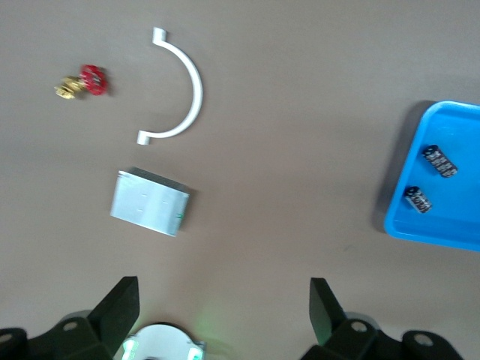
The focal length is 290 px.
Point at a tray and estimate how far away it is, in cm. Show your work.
Position in the image: (450, 217)
Opposite edges: (430, 243), (453, 101)
Size in the image = √((453 - 430)² + (243 - 101)²) = 144 px
Actual size ≈ 26.6 cm
Distance from the camera = focal length · actual size / size in the image = 290 · 26.6 / 144 = 53.6 cm
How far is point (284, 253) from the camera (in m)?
0.62
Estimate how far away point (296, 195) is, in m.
0.57
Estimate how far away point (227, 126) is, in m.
0.53
